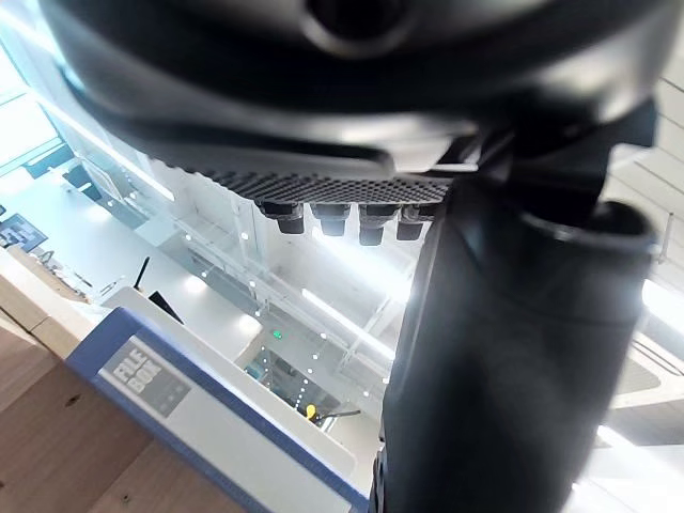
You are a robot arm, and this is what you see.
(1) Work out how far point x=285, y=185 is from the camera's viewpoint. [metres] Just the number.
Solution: 0.073
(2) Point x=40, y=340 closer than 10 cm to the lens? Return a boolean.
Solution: False
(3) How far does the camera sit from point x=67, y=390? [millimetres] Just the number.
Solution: 255
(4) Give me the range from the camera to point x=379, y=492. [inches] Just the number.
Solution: 2.9
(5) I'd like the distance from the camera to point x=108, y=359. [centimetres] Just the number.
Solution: 25.9
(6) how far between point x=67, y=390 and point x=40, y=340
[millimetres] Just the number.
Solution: 46
